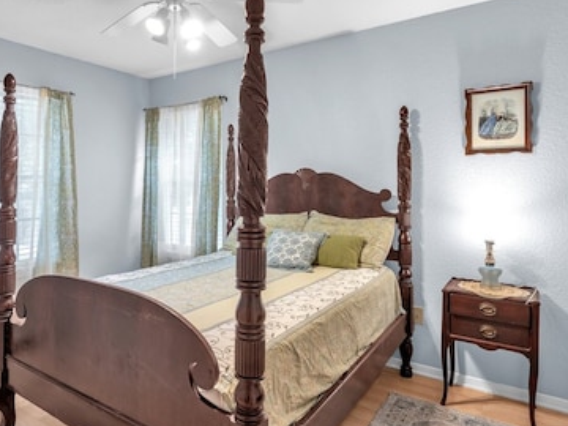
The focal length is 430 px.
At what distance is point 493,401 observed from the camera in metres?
3.01

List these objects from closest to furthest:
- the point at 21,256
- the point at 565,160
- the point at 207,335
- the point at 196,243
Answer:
the point at 207,335
the point at 565,160
the point at 21,256
the point at 196,243

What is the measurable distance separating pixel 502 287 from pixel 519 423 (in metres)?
0.75

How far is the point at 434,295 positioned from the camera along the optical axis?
3302mm

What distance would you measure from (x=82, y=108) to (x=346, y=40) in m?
2.44

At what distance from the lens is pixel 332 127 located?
359 centimetres

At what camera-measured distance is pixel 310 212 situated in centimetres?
368

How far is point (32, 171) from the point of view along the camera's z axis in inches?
136

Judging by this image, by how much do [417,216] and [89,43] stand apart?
2940mm

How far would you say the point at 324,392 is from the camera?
1.97m

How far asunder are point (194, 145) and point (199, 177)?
34 centimetres

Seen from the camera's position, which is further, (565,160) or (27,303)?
(565,160)

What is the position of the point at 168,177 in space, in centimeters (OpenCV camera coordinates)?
(-122, -37, 436)

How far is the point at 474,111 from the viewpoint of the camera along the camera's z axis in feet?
10.1

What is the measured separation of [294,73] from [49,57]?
2176mm

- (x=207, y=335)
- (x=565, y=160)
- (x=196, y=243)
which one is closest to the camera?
(x=207, y=335)

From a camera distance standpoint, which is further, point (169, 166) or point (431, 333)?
point (169, 166)

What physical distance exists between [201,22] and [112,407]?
6.34 ft

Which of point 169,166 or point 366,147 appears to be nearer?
point 366,147

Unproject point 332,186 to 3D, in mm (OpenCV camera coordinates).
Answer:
(358, -217, 3587)

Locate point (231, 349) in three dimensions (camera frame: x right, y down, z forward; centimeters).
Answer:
(-21, 52, 167)

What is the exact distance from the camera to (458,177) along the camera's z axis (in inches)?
125

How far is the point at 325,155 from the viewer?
12.0 feet
